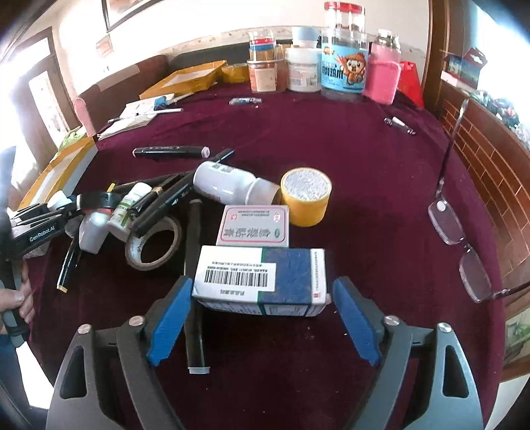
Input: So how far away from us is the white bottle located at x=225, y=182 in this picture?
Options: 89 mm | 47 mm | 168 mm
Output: 168 mm
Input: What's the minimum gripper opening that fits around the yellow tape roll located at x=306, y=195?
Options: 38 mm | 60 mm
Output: 38 mm
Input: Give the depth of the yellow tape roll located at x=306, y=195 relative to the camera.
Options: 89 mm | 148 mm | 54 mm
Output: 148 mm
